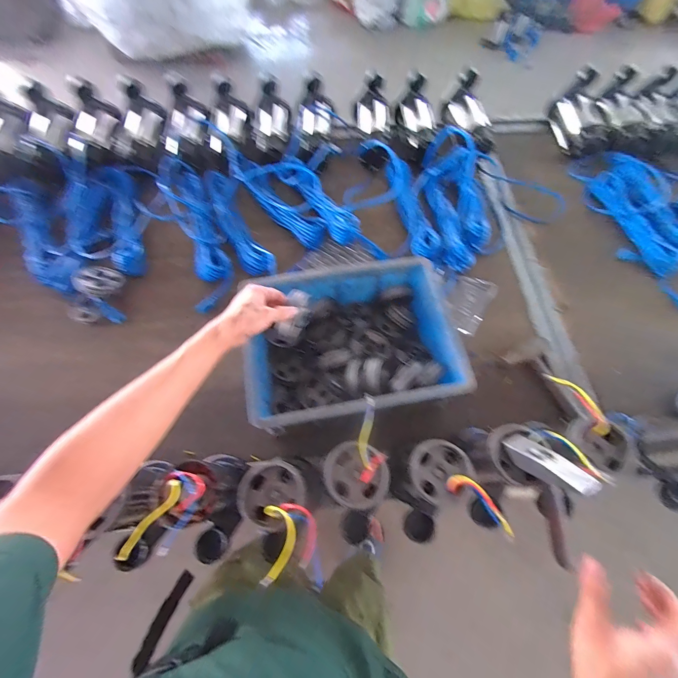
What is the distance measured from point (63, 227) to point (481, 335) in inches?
42.53

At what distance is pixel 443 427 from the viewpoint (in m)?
0.674

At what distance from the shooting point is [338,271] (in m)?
0.713

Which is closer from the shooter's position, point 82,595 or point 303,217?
point 82,595

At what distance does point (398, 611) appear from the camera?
3.836 ft

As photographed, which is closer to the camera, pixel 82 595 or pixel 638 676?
pixel 638 676

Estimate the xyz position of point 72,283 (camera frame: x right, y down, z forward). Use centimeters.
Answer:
(-62.8, -13.1, 74.5)

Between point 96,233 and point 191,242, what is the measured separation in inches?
10.20

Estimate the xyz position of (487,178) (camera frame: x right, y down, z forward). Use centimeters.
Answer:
(45.9, -49.8, 98.1)

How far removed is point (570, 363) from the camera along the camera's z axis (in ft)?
2.388

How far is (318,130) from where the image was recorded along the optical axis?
977 millimetres

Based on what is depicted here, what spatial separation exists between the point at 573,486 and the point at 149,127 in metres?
1.339

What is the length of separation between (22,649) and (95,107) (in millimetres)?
1301

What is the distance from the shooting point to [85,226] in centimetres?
83.6

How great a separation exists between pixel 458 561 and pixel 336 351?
105.7 cm

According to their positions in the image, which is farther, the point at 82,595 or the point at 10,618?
the point at 82,595

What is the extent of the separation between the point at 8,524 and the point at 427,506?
22.69 inches

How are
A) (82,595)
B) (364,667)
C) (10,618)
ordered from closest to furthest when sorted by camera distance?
(10,618), (364,667), (82,595)

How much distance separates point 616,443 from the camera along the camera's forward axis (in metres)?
0.502

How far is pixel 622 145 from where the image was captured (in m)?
1.020

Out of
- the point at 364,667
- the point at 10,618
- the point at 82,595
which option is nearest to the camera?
the point at 10,618

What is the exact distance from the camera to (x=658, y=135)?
98.1 cm

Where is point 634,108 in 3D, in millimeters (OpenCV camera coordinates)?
(1008, -788, 1082)
